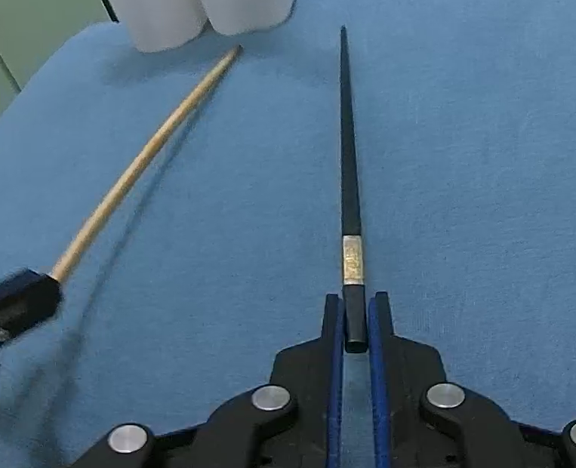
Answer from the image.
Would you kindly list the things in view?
Two sticks, two white objects, a blue surface, gripper jaws, a dark object at the left edge
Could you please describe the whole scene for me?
A robot gripper with dark jaws reaches over a blue surface, with a dark stick that has a pale gold band between its jaws. A tan stick lies at an angle to the left, near another dark object at the edge. Parts of two white objects show at the top, and there is a green area in the top left corner.
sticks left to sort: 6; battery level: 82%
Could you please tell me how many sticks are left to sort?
6 sticks
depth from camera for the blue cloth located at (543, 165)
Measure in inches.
6.8 inches
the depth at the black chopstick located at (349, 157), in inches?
7.9 inches
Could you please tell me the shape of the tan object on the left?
Long, thin and straight
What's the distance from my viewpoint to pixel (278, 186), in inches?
8.4 inches
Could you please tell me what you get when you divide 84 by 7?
84 divided by 7 is 12.
